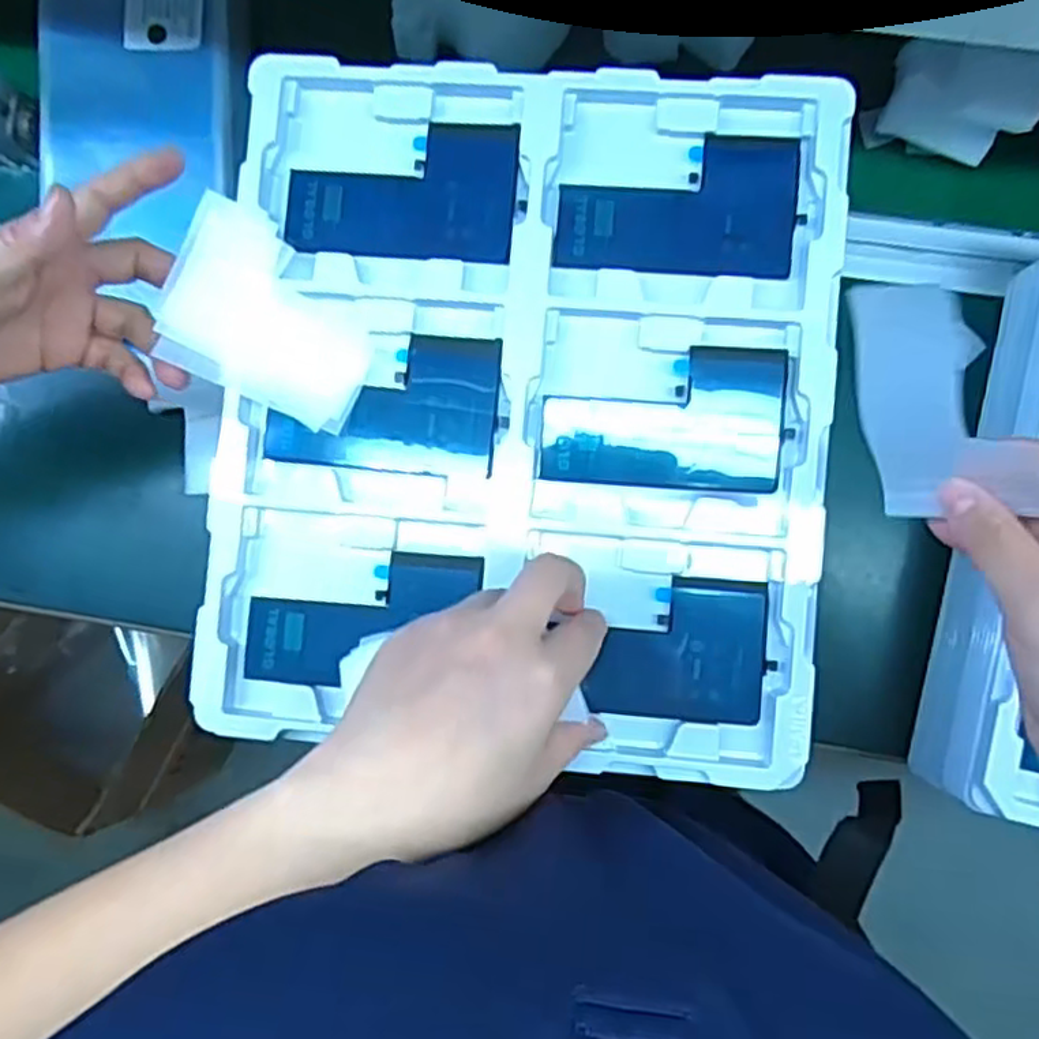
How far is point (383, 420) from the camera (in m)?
0.40
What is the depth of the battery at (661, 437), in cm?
38.9
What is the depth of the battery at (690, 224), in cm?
39.4
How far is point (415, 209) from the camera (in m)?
0.40
